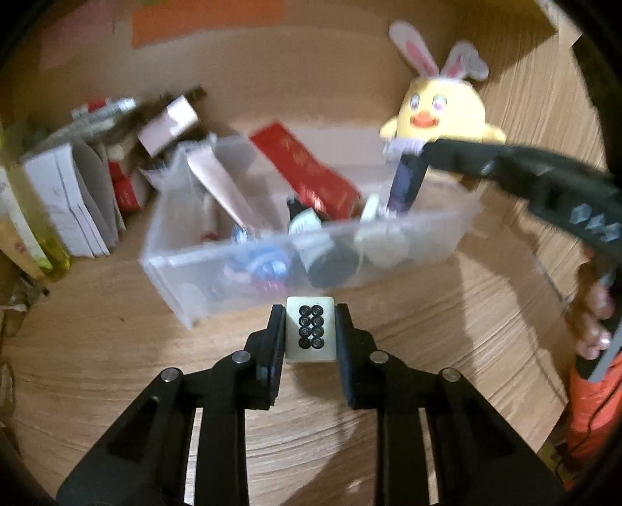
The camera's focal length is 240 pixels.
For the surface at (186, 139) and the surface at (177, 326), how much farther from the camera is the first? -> 89mm
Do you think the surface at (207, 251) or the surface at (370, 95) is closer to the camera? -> the surface at (207, 251)
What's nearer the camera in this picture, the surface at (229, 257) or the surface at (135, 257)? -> the surface at (229, 257)
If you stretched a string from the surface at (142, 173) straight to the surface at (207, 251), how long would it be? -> 206mm
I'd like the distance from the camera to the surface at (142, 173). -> 225mm
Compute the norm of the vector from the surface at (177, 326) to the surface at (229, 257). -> 91mm
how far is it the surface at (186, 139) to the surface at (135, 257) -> 156mm
